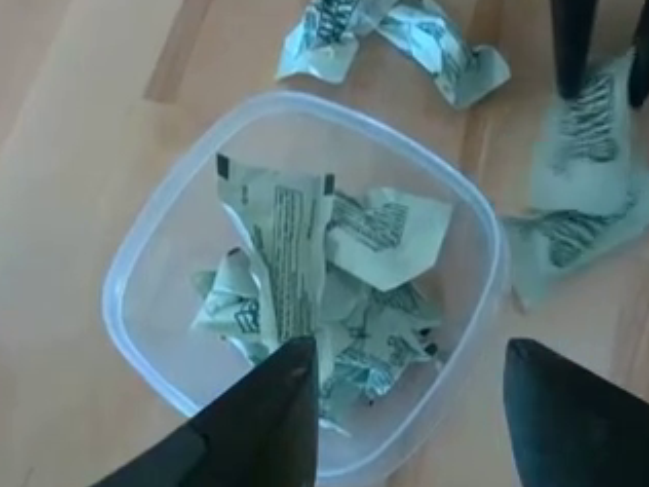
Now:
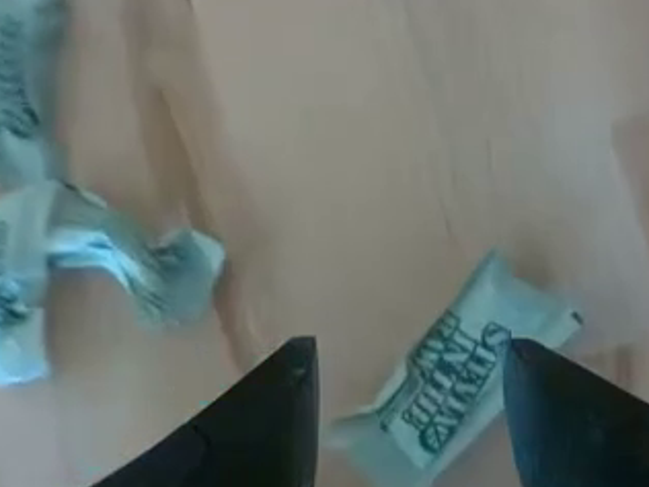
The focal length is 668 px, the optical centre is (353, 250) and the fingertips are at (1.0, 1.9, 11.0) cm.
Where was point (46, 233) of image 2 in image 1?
[393, 3]
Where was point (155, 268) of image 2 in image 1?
[465, 58]
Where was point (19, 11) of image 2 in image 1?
out of view
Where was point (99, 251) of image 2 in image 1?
[417, 33]
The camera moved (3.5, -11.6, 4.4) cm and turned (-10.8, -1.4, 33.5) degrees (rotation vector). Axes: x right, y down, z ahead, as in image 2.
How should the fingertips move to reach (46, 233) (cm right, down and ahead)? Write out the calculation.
In image 1: (393, 3)
Lens distortion: small
Without the rotation = (393, 3) rotated by (10.8, 1.4, -33.5) degrees = (219, -129)
Disparity in y = -129 − 233 = -362 px
Pixels from centre = -129 − 250 = -379 px
Depth = (focal length × move down − pixels from centre × move ahead) / disparity = (668 × (-11.6) − (-379) × 4.4) / (-362) = (-7748.8 − (-1667.6)) / (-362) = -6081.2 / (-362) = 16.8 cm
Right of the camera = (x − centre x) × depth / focal length = (46 − 353) × 16.8 / 668 = -7.7 cm
Down from the camera = (y − centre y) × depth / focal length = (233 − 250) × 16.8 / 668 = -0.4 cm
Offset = (right, down, depth) − fingertips = (-7.7, -0.4, 16.8) − (1.0, 1.9, 11.0) = (-8.7, -2.3, 5.8) cm
Between the fingers? no
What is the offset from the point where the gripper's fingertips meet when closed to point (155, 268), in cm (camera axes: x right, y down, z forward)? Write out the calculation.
In image 1: (465, 58)
Lens distortion: small
Without the rotation = (465, 58) rotated by (10.8, 1.4, -33.5) degrees = (318, -120)
Disparity in y = -120 − 268 = -388 px
Pixels from centre = -120 − 250 = -370 px
Depth = (focal length × move down − pixels from centre × move ahead) / disparity = (668 × (-11.6) − (-370) × 4.4) / (-388) = (-7748.8 − (-1628)) / (-388) = -6120.8 / (-388) = 15.8 cm
Right of the camera = (x − centre x) × depth / focal length = (155 − 353) × 15.8 / 668 = -4.7 cm
Down from the camera = (y − centre y) × depth / focal length = (268 − 250) × 15.8 / 668 = 0.4 cm
Offset = (right, down, depth) − fingertips = (-4.7, 0.4, 15.8) − (1.0, 1.9, 11.0) = (-5.7, -1.5, 4.8) cm
Between the fingers? no
